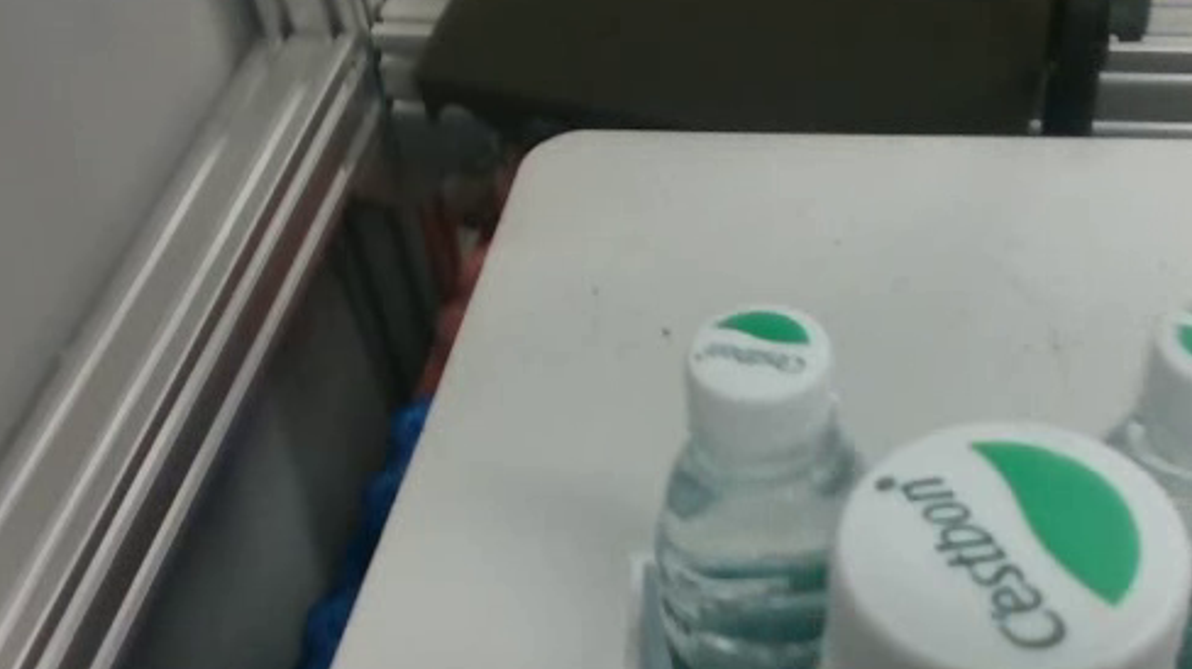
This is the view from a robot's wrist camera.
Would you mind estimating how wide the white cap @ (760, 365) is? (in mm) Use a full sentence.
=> The true width of the white cap @ (760, 365) is 30 mm.
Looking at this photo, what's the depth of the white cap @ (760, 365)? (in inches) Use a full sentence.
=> The range from the camera to the white cap @ (760, 365) is 12.3 in.
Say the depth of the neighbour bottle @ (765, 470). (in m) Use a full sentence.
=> Along the camera's viewing axis, the neighbour bottle @ (765, 470) is 0.325 m out.
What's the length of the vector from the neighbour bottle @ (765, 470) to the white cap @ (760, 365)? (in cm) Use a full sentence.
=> In the real scene, the neighbour bottle @ (765, 470) and the white cap @ (760, 365) are separated by 2.5 cm, point to point.
